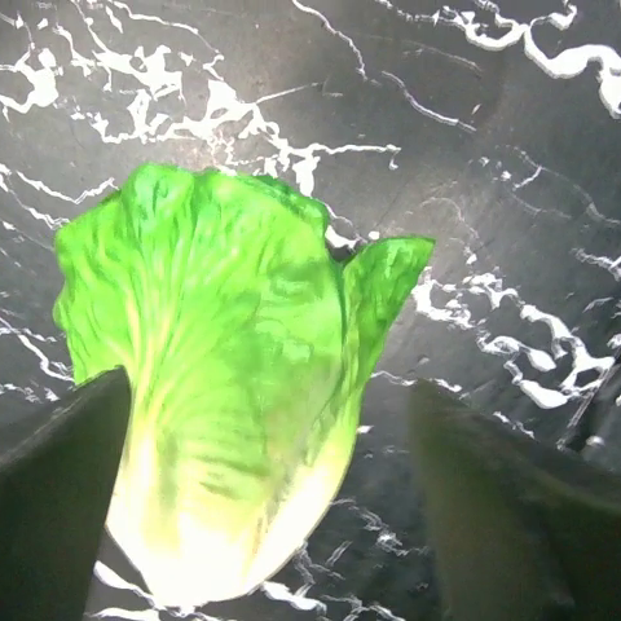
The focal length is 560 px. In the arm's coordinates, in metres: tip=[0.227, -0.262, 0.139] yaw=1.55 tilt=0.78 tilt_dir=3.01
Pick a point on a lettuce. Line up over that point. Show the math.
Lettuce: at (208, 300)
Going straight down, the gripper lands at: (255, 361)
Gap right in the image ≈ -0.015 m
Gap up in the image ≈ 0.020 m
Image right, in the arm's axes = (cos(yaw), sin(yaw)) = (cos(1.55), sin(1.55)) = (0.021, 1.000)
Image up, in the arm's axes = (-sin(yaw), cos(yaw)) = (-1.000, 0.021)
Move = gap right × image right + gap up × image up = -0.015 × (0.021, 1.000) + 0.020 × (-1.000, 0.021) = (-0.020, -0.015) m
New position = tip + move = (0.227, -0.262) + (-0.020, -0.015) = (0.207, -0.277) m
Length of the move = √((-0.020)² + (-0.015)²) = 0.025 m
Lined up already (within 0.02 m)? 0.025 ≥ 0.02, so no
